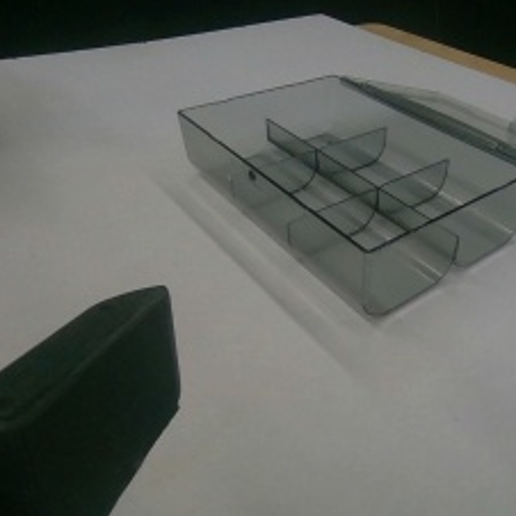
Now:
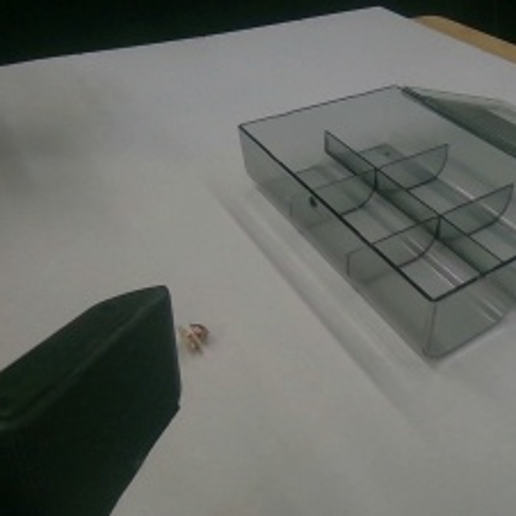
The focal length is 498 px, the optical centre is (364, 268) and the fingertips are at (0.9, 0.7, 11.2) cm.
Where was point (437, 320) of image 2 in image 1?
[372, 273]
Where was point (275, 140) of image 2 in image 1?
[216, 126]
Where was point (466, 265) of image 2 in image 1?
[405, 234]
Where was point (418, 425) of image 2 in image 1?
[362, 377]
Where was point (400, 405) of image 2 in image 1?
[344, 360]
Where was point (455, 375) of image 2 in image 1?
[397, 332]
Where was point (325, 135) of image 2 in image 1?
[267, 123]
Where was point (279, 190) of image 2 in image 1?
[221, 172]
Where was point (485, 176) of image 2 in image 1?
[423, 159]
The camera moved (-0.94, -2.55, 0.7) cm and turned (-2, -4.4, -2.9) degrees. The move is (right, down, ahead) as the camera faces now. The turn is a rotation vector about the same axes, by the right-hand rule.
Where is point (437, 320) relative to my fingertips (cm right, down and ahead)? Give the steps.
Same point in image 1: (372, 273)
Lens distortion: small
With the camera's turn undone = (372, 273) rotated by (2, 4.4, 2.9) degrees = (411, 257)
Shift in y = 257 − 320 = -63 px
Pixels from centre = 257 − 268 = -11 px
Depth = (focal length × move down − pixels from centre × move ahead) ÷ shift = (498 × (-2.55) − (-11) × 0.7) ÷ (-63) = (-1269.9 − (-7.7)) ÷ (-63) = -1262.2 ÷ (-63) = 20.0 cm
Right of the camera = (x − centre x) × depth ÷ focal length = (437 − 364) × 20.0 ÷ 498 = 2.9 cm
Down from the camera = (y − centre y) × depth ÷ focal length = (320 − 268) × 20.0 ÷ 498 = 2.1 cm
Offset = (right, down, depth) − fingertips = (2.9, 2.1, 20.0) − (0.9, 0.7, 11.2) = (2.0, 1.4, 8.8) cm
Between the fingers? no
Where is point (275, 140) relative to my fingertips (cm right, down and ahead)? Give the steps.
Same point in image 1: (216, 126)
Lens distortion: small
With the camera's turn undone = (216, 126) rotated by (2, 4.4, 2.9) degrees = (263, 104)
Shift in y = 104 − 140 = -36 px
Pixels from centre = 104 − 268 = -164 px
Depth = (focal length × move down − pixels from centre × move ahead) ÷ shift = (498 × (-2.55) − (-164) × 0.7) ÷ (-36) = (-1269.9 − (-114.8)) ÷ (-36) = -1155.1 ÷ (-36) = 32.1 cm
Right of the camera = (x − centre x) × depth ÷ focal length = (275 − 364) × 32.1 ÷ 498 = -5.7 cm
Down from the camera = (y − centre y) × depth ÷ focal length = (140 − 268) × 32.1 ÷ 498 = -8.3 cm
Offset = (right, down, depth) − fingertips = (-5.7, -8.3, 32.1) − (0.9, 0.7, 11.2) = (-6.6, -9.0, 20.9) cm
Between the fingers? no
